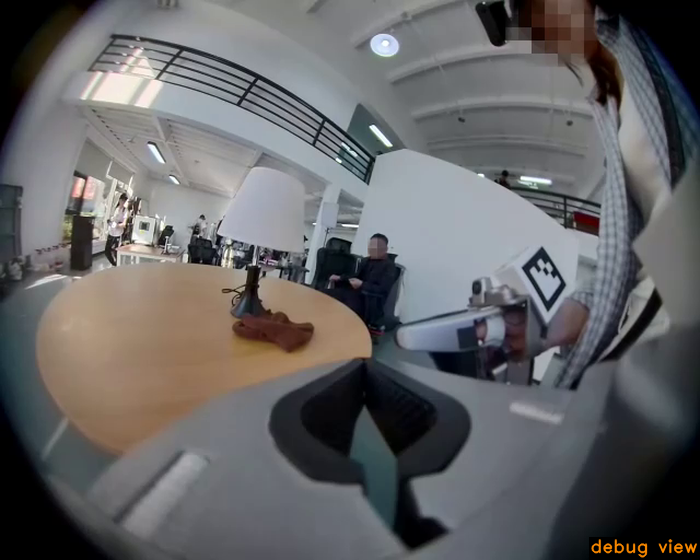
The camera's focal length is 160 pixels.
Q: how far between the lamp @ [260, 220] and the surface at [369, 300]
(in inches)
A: 55.3 in
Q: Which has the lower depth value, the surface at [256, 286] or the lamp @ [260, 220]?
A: The lamp @ [260, 220]
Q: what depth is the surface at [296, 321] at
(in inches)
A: 17.7 in
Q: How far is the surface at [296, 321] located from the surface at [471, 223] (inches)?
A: 103.5 in
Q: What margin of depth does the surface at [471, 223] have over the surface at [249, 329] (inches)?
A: 69.7 in
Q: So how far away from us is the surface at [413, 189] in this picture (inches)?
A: 105.3 in
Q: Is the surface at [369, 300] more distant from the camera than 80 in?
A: No
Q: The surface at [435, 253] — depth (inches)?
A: 94.1 in
